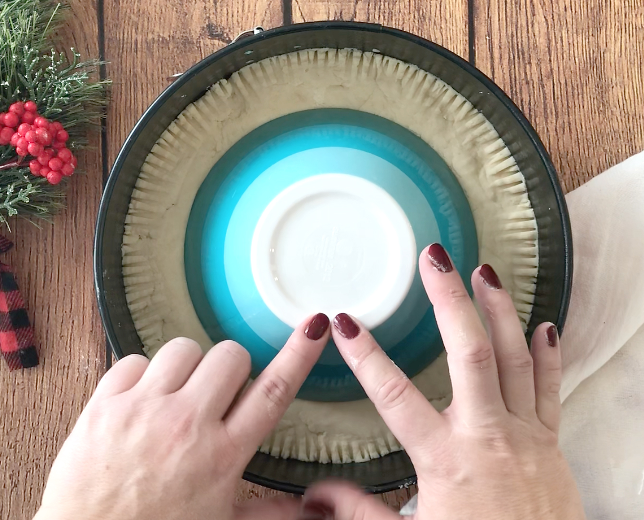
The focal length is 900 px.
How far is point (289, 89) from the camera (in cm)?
49.4
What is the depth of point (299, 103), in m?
0.50
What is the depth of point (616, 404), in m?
0.51
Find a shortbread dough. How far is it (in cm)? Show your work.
Location: (302, 94)
Edges: (126, 271), (509, 152)
Span in pixels = sqrt((509 - 126)^2 + (271 - 152)^2) = 401 px
Physical span: about 21.8 cm
Depth = focal length * physical span / span in pixels = 900 * 21.8 / 401 = 48.9 cm
